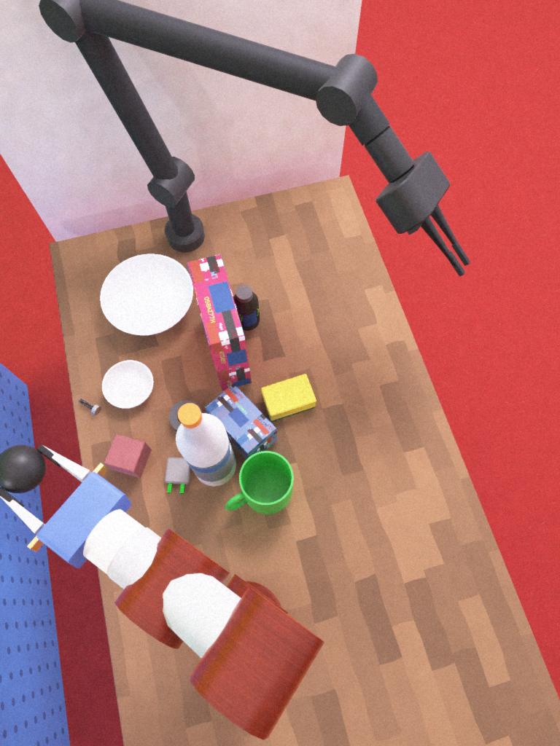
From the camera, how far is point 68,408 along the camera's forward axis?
1770 millimetres

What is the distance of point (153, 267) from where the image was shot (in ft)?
3.793

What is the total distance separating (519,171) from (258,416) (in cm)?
164.6

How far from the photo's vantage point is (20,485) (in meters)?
0.726

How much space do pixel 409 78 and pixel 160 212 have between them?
1.461 meters

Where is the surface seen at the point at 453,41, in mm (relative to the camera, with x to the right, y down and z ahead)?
(707, -1356, 2347)

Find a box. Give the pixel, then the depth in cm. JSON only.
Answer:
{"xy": [220, 320], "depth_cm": 91.1}

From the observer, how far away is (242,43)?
2.498 ft

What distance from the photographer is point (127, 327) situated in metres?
1.112

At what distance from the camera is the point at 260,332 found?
1.133m

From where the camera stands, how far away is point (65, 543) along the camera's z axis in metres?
0.683

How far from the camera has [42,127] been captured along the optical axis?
1.042 meters

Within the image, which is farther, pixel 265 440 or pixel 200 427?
pixel 265 440

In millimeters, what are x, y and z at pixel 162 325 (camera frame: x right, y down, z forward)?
(-232, -94, 1131)

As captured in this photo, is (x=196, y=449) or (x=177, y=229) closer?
(x=196, y=449)

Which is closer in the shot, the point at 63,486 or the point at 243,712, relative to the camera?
the point at 243,712

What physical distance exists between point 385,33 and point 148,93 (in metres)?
1.736

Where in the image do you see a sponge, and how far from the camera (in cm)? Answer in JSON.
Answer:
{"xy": [288, 398], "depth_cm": 104.1}

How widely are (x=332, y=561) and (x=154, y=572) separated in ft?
1.309
